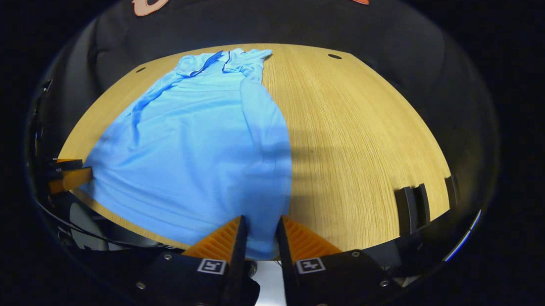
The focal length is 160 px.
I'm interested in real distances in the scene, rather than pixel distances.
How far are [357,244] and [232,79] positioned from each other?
0.351 m

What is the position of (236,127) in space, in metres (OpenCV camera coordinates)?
(-0.045, -0.037, 0.196)

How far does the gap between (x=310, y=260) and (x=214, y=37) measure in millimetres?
774

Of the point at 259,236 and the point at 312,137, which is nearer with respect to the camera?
the point at 259,236

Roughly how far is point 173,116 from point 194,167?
0.373 ft

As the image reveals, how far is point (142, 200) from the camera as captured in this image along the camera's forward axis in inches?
4.96

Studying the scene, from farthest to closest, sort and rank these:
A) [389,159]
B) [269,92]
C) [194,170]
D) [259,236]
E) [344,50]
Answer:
[344,50]
[269,92]
[389,159]
[194,170]
[259,236]

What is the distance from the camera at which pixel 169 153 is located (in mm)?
166

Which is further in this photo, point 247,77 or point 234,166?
point 247,77

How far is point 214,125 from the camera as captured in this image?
7.71 inches

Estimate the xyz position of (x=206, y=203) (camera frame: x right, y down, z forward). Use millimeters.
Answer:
(-62, 56, 137)

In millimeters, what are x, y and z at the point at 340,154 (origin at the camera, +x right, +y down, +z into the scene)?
(83, 2, 181)

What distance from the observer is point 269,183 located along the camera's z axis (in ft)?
0.502

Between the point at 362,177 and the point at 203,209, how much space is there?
0.174 meters

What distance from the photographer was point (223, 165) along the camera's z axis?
16.3 centimetres

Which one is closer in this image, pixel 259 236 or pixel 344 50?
pixel 259 236

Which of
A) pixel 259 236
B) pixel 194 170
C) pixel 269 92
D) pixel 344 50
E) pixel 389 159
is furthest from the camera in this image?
pixel 344 50

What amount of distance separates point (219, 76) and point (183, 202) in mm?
285

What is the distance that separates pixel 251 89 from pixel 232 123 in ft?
0.284

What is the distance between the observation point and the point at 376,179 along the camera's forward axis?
0.527 ft

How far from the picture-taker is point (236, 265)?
6.9 centimetres

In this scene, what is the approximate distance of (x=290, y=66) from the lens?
1.103ft

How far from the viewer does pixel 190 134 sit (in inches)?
7.31
